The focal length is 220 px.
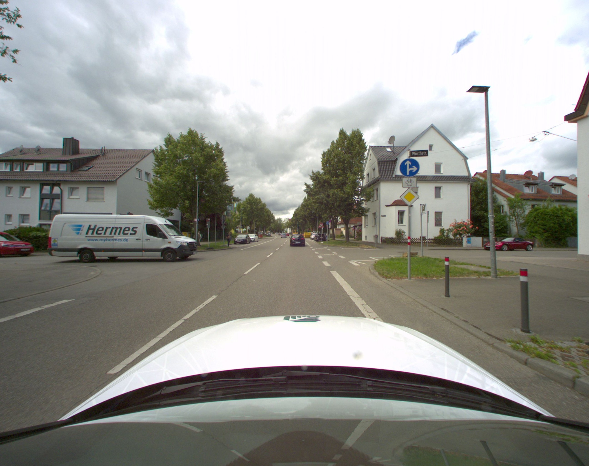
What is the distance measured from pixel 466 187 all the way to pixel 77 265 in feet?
116

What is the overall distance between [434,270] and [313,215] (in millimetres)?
56362

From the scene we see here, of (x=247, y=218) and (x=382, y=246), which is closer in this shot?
(x=382, y=246)

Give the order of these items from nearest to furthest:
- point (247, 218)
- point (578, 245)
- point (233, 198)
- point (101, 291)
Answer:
point (101, 291) → point (578, 245) → point (233, 198) → point (247, 218)

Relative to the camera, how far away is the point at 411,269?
8.11m

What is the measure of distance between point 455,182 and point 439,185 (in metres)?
1.87

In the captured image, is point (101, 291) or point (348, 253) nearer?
point (101, 291)

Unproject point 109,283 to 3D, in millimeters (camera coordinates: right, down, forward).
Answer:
(-5995, 1617, 6979)

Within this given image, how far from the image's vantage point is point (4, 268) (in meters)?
9.59

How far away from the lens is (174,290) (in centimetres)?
600

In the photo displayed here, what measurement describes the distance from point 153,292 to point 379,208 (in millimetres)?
25519

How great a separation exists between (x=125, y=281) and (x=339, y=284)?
700 centimetres

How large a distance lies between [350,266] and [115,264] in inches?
464

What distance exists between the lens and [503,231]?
93.6 ft

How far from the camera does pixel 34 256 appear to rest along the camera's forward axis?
16.2 m

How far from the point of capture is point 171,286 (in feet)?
21.2

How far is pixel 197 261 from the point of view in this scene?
40.7 feet

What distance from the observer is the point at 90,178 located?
21.8m

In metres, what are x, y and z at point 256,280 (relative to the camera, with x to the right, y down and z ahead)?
(-1.35, 1.54, 7.03)

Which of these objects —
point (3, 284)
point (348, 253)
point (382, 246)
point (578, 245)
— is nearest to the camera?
point (3, 284)

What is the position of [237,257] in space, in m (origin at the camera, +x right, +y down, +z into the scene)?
(-3.88, 1.64, 13.94)

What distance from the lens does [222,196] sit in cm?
2081

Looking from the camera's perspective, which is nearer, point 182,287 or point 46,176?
point 182,287
